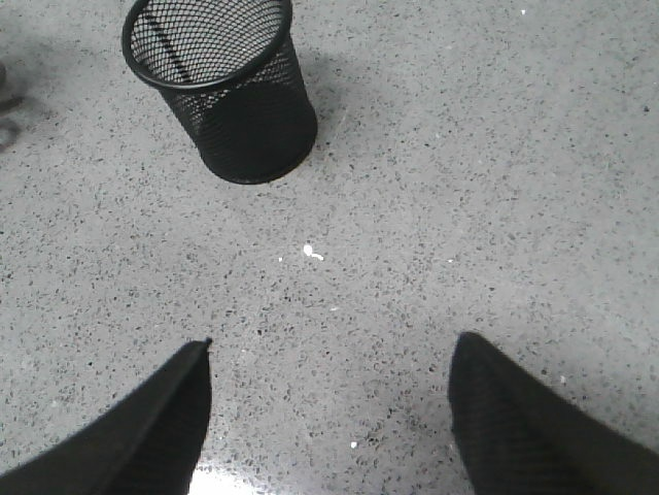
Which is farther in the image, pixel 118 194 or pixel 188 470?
pixel 118 194

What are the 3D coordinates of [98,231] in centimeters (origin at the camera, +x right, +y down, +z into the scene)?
(-15.2, -0.3, 32.8)

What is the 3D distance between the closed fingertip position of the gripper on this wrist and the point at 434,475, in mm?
159

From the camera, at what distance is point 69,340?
29.9 cm

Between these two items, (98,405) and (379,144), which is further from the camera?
(379,144)

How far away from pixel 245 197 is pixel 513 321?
17.6 cm

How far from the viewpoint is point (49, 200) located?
1.128 feet

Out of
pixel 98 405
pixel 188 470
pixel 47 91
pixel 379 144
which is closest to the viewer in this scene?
pixel 188 470

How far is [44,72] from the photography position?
39.7cm

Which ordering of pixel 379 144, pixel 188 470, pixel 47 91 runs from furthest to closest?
pixel 47 91 > pixel 379 144 > pixel 188 470

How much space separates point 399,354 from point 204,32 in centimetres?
22.0

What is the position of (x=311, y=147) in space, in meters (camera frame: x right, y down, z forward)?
(-0.014, -0.058, 0.332)

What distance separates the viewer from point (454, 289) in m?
0.28

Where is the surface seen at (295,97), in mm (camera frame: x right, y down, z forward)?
(-22, -80, 292)

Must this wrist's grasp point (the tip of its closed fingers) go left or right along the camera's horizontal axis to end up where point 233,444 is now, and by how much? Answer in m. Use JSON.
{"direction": "left", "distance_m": 0.052}

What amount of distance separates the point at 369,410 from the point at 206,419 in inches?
6.66

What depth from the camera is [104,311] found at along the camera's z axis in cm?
30.4

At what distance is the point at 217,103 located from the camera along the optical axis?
0.833ft

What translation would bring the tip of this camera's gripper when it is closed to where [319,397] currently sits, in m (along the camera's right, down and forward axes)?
(-0.008, 0.053, 0.149)

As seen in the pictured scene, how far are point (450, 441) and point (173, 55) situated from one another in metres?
0.26

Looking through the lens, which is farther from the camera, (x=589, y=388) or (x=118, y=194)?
(x=118, y=194)

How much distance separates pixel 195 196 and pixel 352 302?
0.13 metres

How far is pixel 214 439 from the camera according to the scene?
26.5cm

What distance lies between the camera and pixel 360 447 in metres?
0.25

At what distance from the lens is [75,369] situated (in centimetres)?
29.1

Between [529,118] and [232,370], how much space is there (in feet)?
0.78

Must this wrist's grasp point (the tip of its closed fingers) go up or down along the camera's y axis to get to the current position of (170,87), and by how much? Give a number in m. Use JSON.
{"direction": "up", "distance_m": 0.103}
